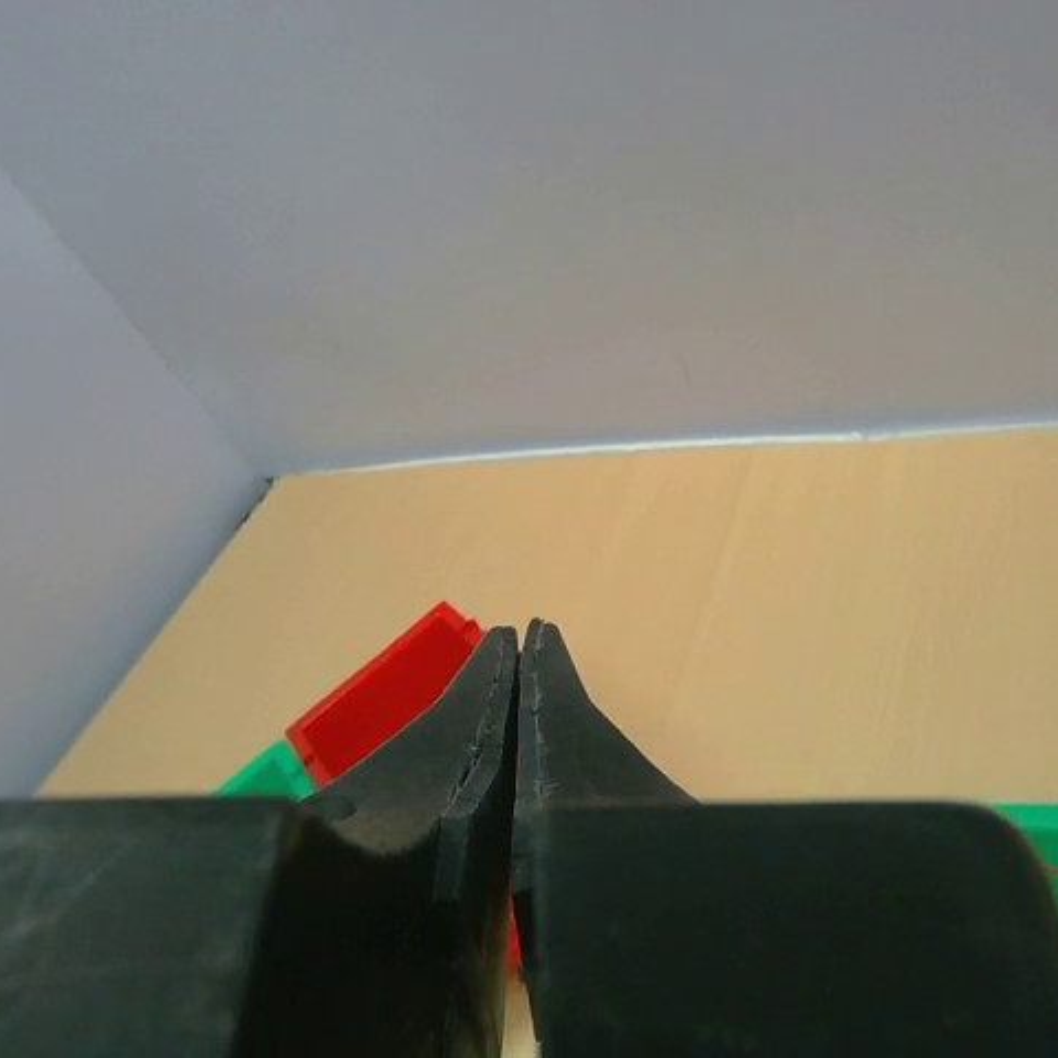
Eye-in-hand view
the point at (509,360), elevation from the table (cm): 9.4
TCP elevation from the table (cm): 29.5
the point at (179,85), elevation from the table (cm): 34.9
